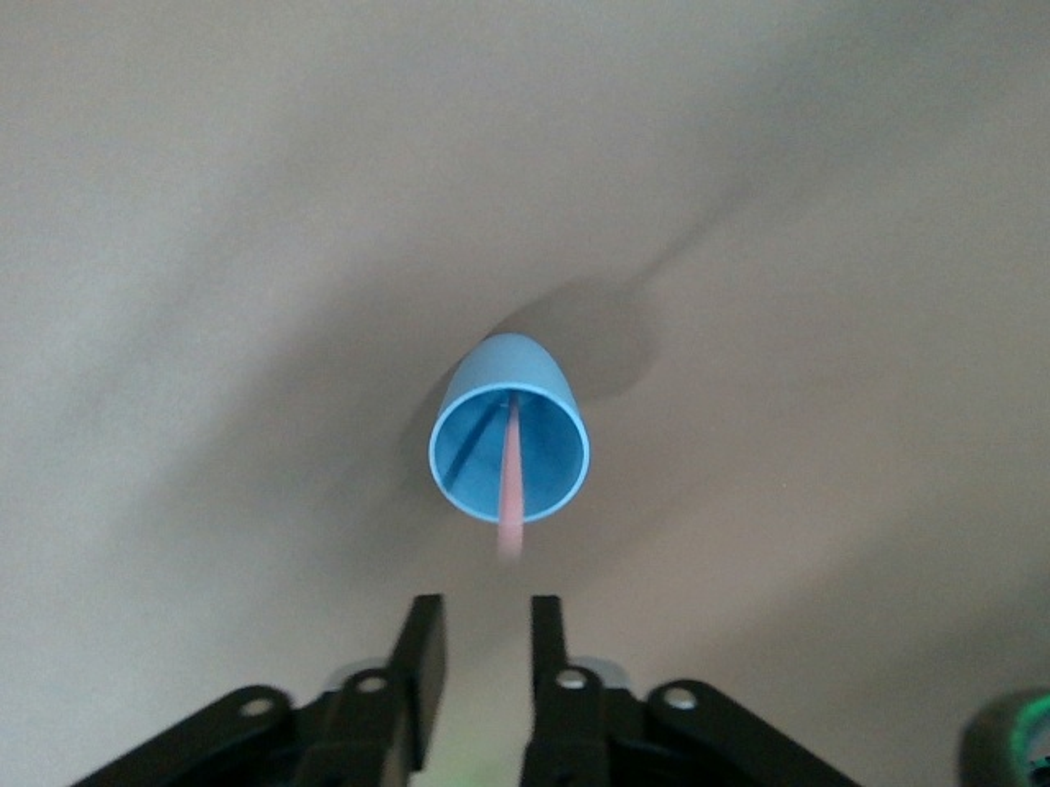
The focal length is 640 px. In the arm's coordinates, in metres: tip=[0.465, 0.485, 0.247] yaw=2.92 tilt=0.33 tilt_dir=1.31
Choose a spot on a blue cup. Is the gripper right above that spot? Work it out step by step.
Blue cup: at (479, 430)
Spot straight below the gripper: (509, 334)
Error right in the image: about -0.017 m
Error up in the image: about -0.049 m
Image right, in the arm's axes = (cos(yaw), sin(yaw)) = (cos(2.92), sin(2.92)) = (-0.976, 0.220)
Image up, in the arm's axes = (-sin(yaw), cos(yaw)) = (-0.220, -0.976)
Move = error right * image right + error up * image up = -0.017 * (-0.976, 0.220) + (-0.049) * (-0.220, -0.976) = (0.027, 0.044) m
New position = tip + move = (0.465, 0.485) + (0.027, 0.044) = (0.492, 0.529) m
Length of the move = sqrt(0.027^2 + 0.044^2) = 0.052 m
Lined up (within 0.02 m)? 0.052 >= 0.02, so no
